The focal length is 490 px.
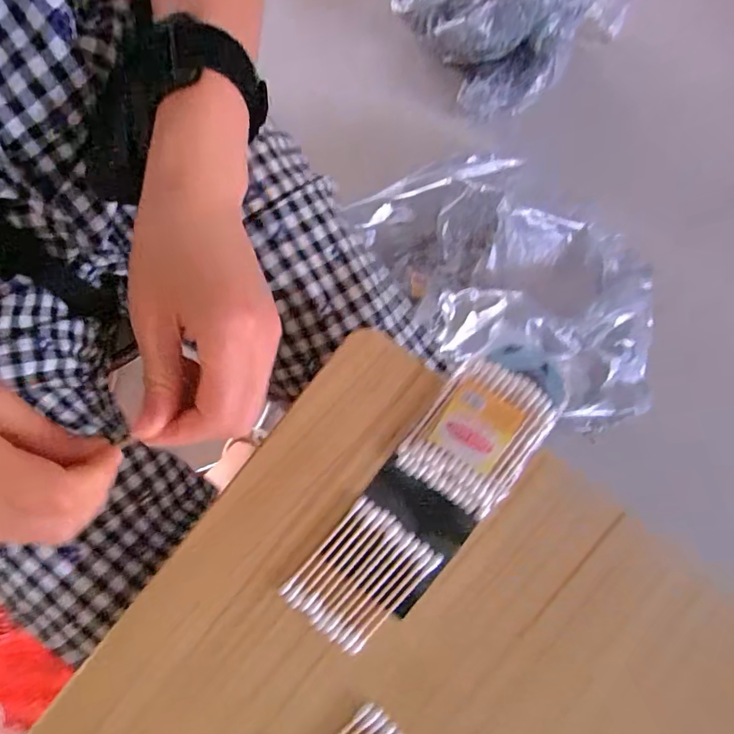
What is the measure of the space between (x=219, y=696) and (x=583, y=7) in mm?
1170

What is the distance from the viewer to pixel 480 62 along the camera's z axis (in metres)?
1.015

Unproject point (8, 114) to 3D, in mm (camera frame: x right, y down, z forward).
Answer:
(-186, -128, 249)

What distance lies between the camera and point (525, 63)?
0.973 m

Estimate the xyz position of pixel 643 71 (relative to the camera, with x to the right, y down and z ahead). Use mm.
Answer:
(544, -580, 1234)

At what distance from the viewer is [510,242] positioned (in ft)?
2.575

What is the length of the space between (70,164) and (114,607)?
269 millimetres

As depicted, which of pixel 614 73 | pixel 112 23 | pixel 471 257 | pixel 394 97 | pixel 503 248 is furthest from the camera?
pixel 614 73

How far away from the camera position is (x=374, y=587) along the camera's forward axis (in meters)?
0.263

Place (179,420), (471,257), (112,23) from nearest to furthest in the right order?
1. (179,420)
2. (112,23)
3. (471,257)

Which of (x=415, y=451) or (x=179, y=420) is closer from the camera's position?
(x=179, y=420)

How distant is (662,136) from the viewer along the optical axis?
1222 mm

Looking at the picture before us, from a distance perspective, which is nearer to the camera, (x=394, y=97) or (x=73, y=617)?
(x=73, y=617)

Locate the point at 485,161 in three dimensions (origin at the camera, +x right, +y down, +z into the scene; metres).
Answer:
(0.173, -0.308, 0.878)

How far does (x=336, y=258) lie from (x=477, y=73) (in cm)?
81.8

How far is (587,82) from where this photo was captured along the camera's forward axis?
4.201ft

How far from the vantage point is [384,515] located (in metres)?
0.274

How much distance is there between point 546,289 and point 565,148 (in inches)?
25.92

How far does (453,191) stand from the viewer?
2.561 ft

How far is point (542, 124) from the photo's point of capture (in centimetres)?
133.1

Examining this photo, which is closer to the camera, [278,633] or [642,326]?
[278,633]

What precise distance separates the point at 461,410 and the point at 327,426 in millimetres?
78

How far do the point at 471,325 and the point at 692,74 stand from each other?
2.727 feet
